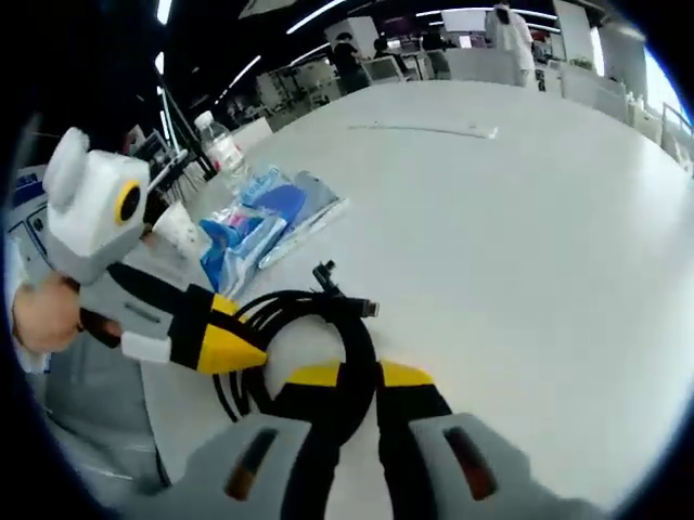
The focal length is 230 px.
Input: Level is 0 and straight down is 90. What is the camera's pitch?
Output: around 46 deg
